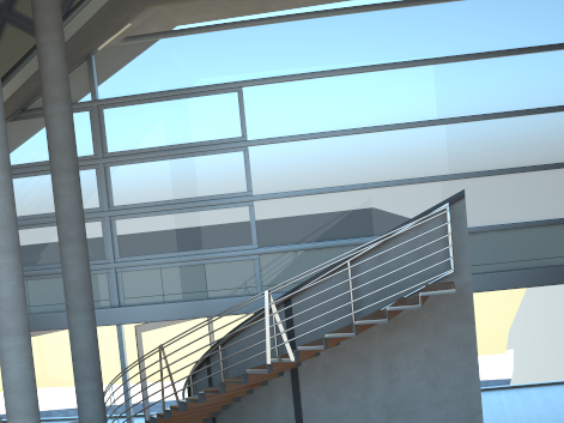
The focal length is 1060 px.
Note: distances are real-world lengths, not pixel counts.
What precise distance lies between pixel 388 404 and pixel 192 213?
6.41m

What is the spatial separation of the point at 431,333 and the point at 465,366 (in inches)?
20.3

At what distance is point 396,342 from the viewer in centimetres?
1229

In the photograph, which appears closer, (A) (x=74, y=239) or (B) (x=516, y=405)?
(A) (x=74, y=239)

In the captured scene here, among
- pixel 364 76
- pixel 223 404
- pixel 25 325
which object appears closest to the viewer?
pixel 25 325

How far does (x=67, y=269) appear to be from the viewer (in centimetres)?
1383

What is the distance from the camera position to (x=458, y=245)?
39.8 feet

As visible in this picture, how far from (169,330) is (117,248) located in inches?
65.6

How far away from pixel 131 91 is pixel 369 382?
7.58 m

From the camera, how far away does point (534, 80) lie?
17674 millimetres

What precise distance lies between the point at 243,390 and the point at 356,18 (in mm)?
7331

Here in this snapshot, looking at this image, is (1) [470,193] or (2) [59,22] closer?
(2) [59,22]

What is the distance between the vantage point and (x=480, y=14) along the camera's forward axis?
1766 centimetres

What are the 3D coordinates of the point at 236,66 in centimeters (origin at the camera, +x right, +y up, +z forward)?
(-76, 236, 1766)

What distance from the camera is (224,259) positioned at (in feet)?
57.9

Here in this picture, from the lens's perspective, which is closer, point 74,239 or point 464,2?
point 74,239

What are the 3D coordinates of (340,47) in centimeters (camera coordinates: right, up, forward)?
(92, 262, 1761)

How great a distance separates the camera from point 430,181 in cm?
1755

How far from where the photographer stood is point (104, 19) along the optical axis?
16.8 metres

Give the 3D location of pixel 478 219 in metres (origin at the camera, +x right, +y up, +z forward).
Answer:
(3.16, -0.16, 17.66)

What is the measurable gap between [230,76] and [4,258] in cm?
706

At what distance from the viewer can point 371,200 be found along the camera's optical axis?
1760cm

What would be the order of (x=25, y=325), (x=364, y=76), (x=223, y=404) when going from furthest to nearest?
(x=364, y=76) → (x=223, y=404) → (x=25, y=325)
